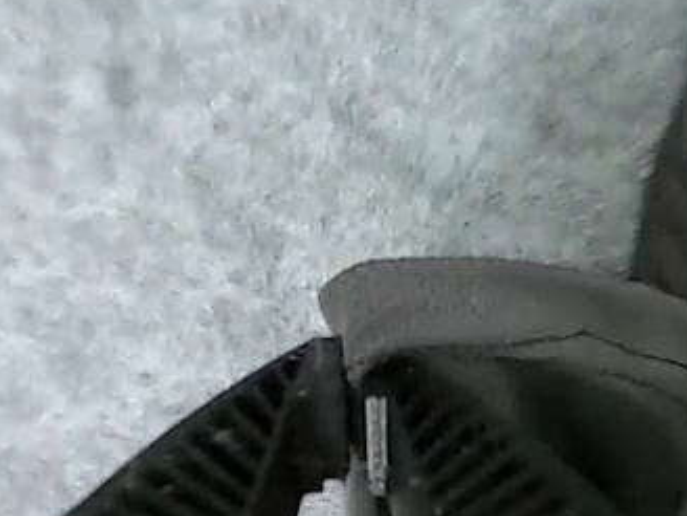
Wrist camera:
<question>Guess how far the point at [11, 17] is from the lens. Report lengths in m.</question>
<answer>Looking through the camera, the point at [11, 17] is about 0.157 meters away.</answer>
<question>How far does the point at [321, 179] lie from the point of view of this shot in m?</question>
<answer>By my estimate, the point at [321, 179] is 0.169 meters from the camera.</answer>
<question>Looking at this photo, what's the depth of the point at [202, 275] in m?</question>
<answer>The point at [202, 275] has a depth from the camera of 0.178 meters.</answer>
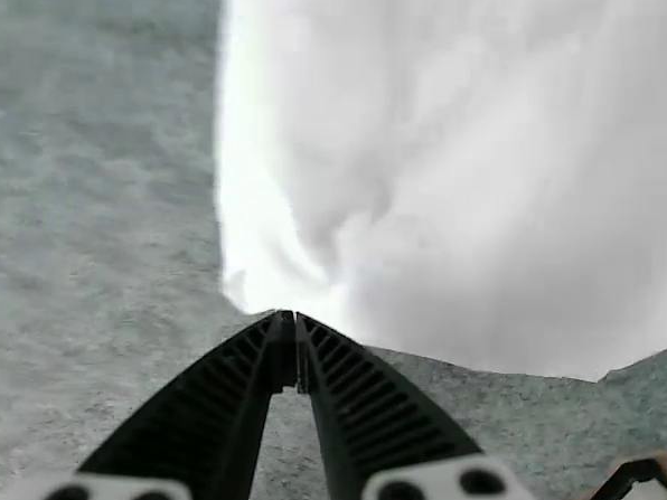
<question>Guess how far the point at [393, 122] is from the lens. Report lengths in m.</question>
<answer>Looking through the camera, the point at [393, 122] is about 0.146 meters away.</answer>
<question>How far does the point at [85, 426] lie from the point of view of this shot in m?</question>
<answer>By my estimate, the point at [85, 426] is 0.224 meters from the camera.</answer>
<question>Looking at this photo, what's the depth of the point at [664, 79] in m?</question>
<answer>The point at [664, 79] has a depth from the camera of 0.141 meters.</answer>
